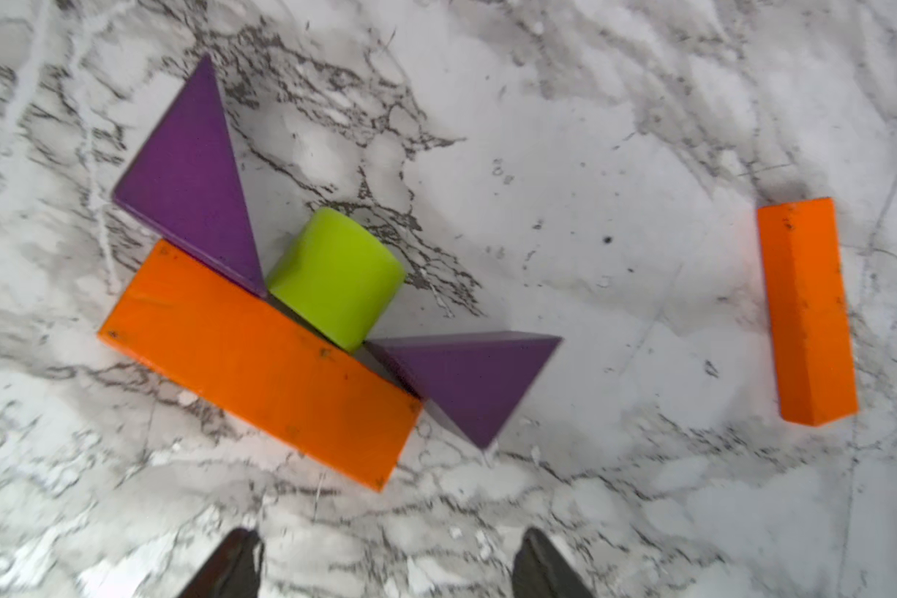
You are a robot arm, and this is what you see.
the lime stub at 335,277 width: 1.3 in
camera depth of the orange bar at 258,364: 5.4 in
d(the lime stub at 335,277, the orange bar at 258,364): 1.2 in
